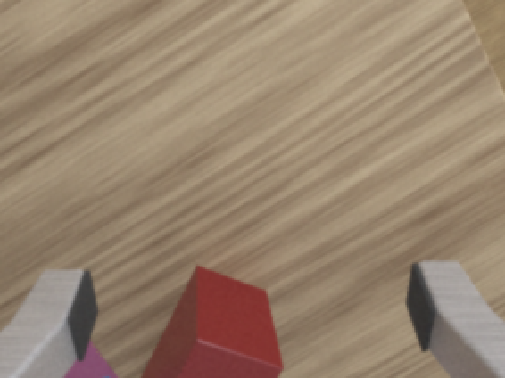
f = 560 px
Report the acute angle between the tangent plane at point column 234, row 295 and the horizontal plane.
90 deg
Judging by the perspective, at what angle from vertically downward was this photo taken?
22 deg
